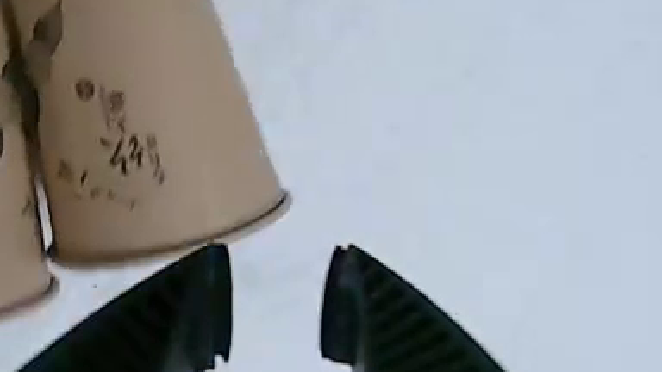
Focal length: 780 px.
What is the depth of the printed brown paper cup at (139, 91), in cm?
22.3
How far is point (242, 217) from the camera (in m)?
0.22
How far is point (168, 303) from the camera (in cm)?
12.4
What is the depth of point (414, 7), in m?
0.29
